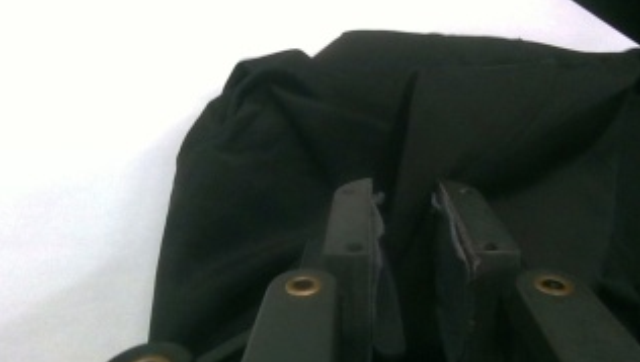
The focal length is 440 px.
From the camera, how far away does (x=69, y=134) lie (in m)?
0.20

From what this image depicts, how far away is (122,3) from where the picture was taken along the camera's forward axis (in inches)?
10.67

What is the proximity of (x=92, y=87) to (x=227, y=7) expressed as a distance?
0.11 meters

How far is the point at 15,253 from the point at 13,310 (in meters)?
0.02

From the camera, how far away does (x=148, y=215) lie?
18.5 centimetres

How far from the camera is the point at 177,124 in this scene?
0.723 ft

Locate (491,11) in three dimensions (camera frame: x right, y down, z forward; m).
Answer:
(0.159, -0.158, 0.396)

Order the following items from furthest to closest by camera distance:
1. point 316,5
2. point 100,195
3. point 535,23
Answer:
point 535,23 → point 316,5 → point 100,195

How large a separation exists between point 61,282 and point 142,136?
7.5 centimetres

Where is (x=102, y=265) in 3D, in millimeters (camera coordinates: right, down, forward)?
(-79, 31, 168)

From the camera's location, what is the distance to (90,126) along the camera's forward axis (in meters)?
0.21

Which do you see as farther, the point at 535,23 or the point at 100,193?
the point at 535,23

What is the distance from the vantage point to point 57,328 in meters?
0.15

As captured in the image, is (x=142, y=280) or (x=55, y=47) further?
(x=55, y=47)

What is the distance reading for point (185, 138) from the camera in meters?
0.20

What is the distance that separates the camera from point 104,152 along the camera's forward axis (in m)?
0.20

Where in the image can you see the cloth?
[438,140]
